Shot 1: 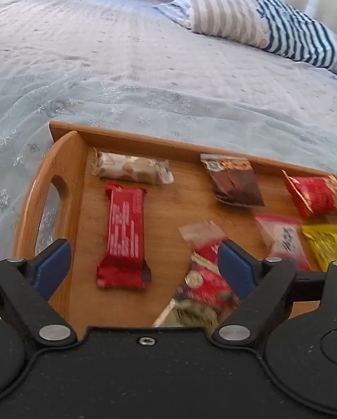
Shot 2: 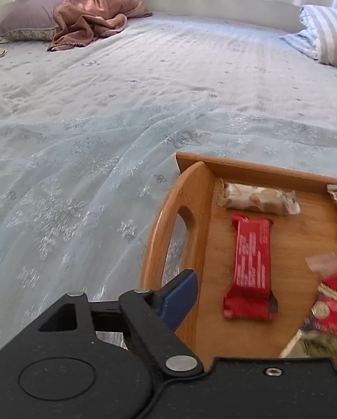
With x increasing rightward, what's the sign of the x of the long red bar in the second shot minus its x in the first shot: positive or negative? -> positive
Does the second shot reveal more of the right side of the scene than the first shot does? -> no
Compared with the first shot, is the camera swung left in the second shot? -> yes
